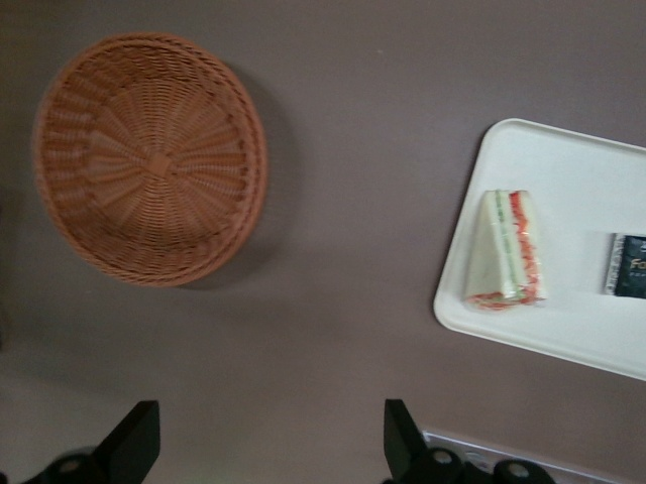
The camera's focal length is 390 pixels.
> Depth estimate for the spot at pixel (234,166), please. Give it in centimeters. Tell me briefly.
Around 48.7 cm.
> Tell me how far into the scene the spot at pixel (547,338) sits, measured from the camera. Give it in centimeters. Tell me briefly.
Its depth is about 48.5 cm.
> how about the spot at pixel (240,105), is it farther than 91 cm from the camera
no
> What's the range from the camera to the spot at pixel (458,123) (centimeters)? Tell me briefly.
46.7 cm or so.
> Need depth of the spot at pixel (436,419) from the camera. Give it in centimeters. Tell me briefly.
Close to 51.2 cm.
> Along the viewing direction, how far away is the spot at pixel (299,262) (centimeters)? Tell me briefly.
50.7 cm, roughly.
